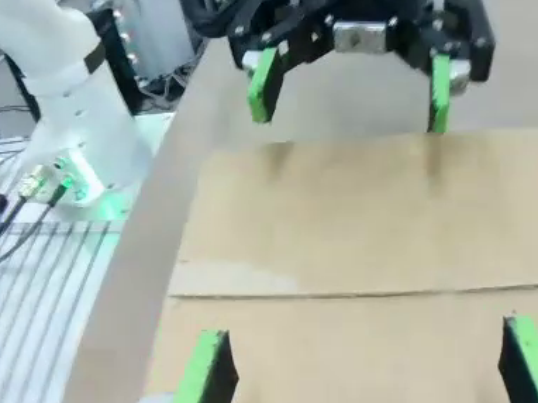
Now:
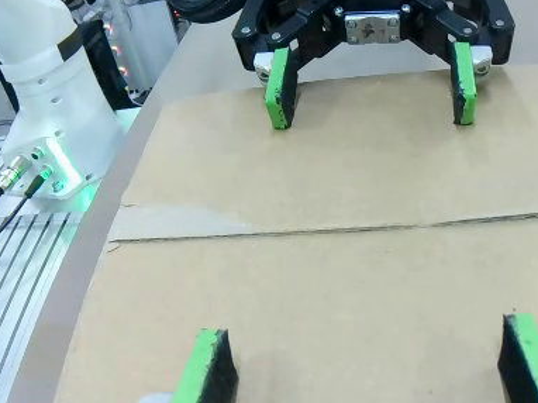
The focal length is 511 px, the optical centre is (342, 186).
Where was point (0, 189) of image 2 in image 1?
[23, 198]
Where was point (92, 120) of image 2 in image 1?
[114, 130]
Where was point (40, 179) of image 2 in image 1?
[62, 188]
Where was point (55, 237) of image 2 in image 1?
[78, 245]
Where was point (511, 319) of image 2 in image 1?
on the gripper
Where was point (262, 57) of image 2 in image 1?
moved
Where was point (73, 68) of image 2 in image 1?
[98, 80]
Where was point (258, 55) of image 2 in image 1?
moved
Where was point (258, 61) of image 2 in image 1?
moved
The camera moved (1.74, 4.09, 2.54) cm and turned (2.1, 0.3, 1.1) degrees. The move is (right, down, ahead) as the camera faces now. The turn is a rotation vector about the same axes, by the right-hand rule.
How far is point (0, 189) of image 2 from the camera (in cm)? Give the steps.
In image 1: (23, 198)
Lens distortion: too large to triangulate
Depth by eye ~ 55.8 cm
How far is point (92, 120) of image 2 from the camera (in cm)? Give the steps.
In image 1: (114, 130)
Lens distortion: too large to triangulate
Depth by eye ~ 59.5 cm
